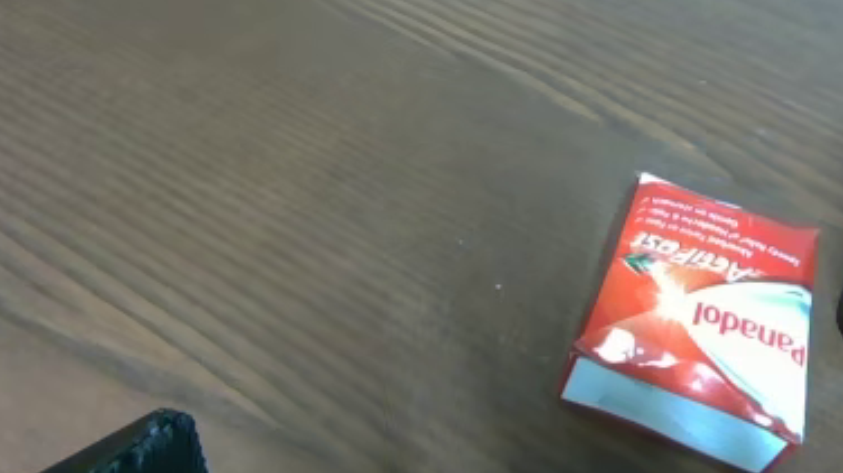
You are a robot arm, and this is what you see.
Q: Could you tell me whether the red packet would fit into a gap 0.028 m wide? Reply YES or NO.
A: NO
Q: How far off is the red packet from whoever took this picture? Use a full sentence.
A: Relative to the camera, the red packet sits at a depth of 0.222 m.
